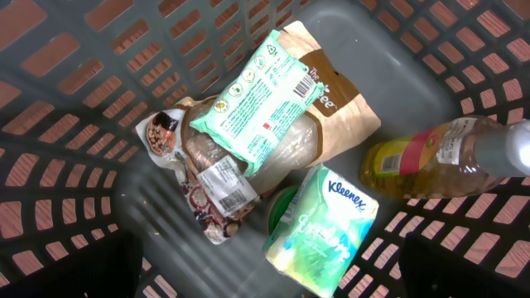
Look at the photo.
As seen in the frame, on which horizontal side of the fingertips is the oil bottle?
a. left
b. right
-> b. right
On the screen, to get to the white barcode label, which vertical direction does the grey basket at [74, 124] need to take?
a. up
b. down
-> b. down
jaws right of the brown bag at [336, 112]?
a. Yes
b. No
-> b. No
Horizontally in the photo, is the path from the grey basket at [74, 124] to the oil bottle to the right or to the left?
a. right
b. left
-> a. right
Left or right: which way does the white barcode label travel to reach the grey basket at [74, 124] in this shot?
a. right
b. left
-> b. left
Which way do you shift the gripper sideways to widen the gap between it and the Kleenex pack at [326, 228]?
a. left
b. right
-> a. left
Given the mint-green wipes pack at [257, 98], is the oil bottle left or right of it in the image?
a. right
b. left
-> a. right
